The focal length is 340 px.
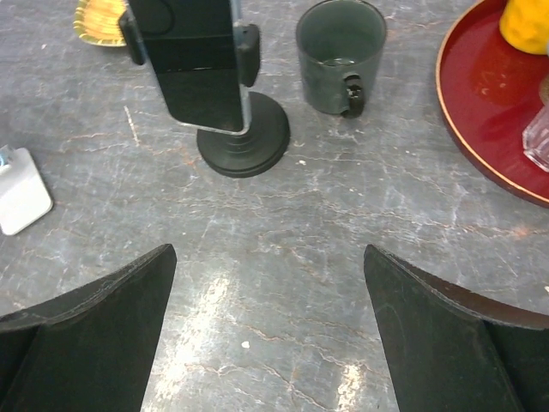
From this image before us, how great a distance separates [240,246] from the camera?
0.361m

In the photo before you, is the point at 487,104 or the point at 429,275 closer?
the point at 429,275

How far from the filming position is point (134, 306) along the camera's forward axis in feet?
0.348

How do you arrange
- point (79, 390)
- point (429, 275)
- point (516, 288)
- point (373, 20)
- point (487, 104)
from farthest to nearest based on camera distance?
point (487, 104) > point (373, 20) > point (516, 288) > point (429, 275) > point (79, 390)

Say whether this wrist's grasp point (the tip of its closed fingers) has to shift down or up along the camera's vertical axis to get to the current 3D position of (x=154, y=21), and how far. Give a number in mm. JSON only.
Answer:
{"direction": "up", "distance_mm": 140}

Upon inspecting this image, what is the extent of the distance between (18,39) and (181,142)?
1.174 feet

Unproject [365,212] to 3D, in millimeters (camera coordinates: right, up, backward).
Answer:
(98, -6, -355)

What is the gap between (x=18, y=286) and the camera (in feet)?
1.248

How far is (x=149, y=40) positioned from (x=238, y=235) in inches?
8.09

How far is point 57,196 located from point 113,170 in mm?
78

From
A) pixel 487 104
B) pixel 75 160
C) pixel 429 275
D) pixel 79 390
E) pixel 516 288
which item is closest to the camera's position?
pixel 79 390

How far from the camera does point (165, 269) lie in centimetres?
13.9

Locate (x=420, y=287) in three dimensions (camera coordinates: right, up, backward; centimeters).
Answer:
(4.2, -2.3, -9.6)

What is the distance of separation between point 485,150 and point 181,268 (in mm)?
349

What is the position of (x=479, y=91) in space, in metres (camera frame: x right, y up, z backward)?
(0.236, 0.132, -0.381)

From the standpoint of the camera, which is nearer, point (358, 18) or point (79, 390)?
point (79, 390)

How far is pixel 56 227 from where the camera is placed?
1.313 feet

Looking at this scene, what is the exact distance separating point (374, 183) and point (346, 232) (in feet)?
0.207

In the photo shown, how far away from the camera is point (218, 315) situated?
339 mm

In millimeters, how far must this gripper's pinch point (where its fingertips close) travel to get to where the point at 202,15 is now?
153

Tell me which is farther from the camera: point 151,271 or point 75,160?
point 75,160

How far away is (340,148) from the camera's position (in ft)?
1.258

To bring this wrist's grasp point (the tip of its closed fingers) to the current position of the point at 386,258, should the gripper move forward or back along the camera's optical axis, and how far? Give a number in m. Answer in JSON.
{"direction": "back", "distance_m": 0.025}

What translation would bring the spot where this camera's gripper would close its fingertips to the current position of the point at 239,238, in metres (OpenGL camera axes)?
(-0.034, -0.013, -0.215)

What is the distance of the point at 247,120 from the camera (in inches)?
10.94

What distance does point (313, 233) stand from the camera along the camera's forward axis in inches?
13.96

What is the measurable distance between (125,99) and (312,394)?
0.421 metres
